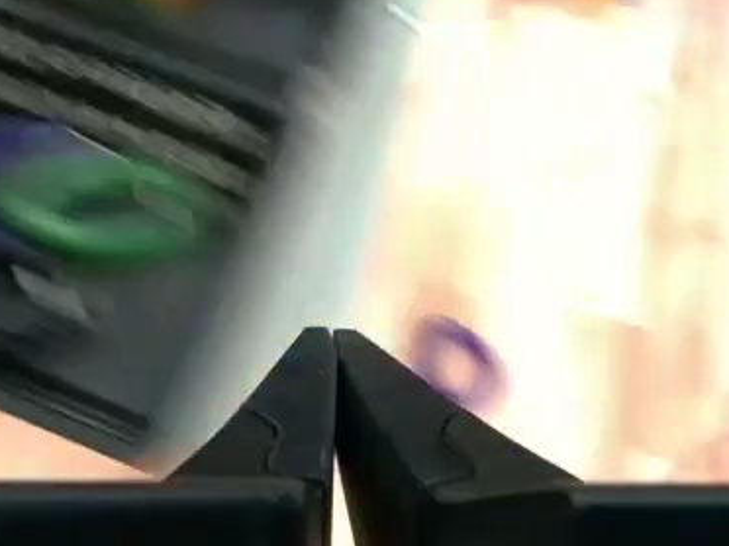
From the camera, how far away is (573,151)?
466mm

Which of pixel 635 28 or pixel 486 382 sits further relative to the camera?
pixel 635 28

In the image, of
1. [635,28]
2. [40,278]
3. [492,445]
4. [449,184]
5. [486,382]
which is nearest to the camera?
[492,445]

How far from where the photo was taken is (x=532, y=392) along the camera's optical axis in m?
0.398

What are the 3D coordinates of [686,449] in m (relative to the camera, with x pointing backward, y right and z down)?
(-0.409, 0.189, 0.104)

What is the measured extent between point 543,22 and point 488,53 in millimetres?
58

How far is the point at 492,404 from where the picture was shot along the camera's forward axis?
1.278ft

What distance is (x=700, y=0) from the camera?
545 mm

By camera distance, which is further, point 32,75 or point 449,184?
point 449,184

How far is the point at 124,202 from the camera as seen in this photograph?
207mm

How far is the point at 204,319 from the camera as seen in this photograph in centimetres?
21.1

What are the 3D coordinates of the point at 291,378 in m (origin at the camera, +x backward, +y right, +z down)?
(-0.083, -0.010, 0.014)

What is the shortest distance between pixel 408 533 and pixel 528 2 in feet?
1.682

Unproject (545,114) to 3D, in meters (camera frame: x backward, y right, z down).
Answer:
(-0.472, 0.127, -0.114)

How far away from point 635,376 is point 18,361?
36.0cm

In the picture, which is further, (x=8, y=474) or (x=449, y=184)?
(x=449, y=184)

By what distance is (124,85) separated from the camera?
0.676 ft

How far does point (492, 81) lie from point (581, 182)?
0.096 meters

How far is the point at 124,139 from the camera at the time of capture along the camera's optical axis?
21.3cm

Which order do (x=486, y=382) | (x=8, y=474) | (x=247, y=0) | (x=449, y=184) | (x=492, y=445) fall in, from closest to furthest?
(x=492, y=445) < (x=247, y=0) < (x=8, y=474) < (x=486, y=382) < (x=449, y=184)

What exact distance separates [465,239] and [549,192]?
74 millimetres

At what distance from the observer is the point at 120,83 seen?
20.5cm

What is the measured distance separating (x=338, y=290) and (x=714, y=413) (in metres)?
0.242
